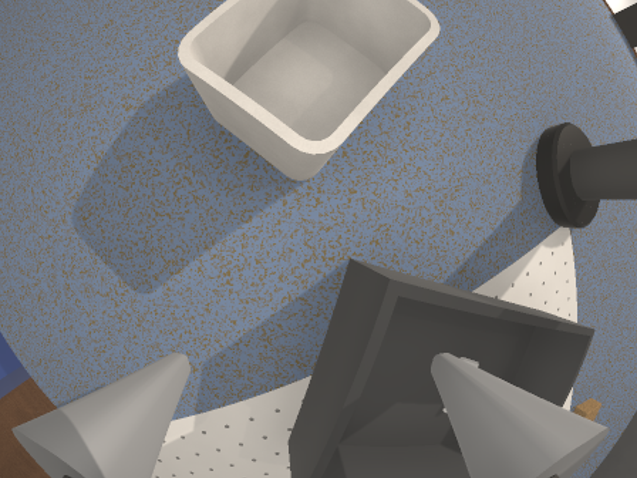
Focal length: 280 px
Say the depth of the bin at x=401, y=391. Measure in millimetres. 164 millimetres.
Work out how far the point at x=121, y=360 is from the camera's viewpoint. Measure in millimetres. 141 millimetres.
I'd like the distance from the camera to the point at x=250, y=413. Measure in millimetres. 154 millimetres.
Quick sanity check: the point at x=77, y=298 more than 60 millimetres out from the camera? Yes.
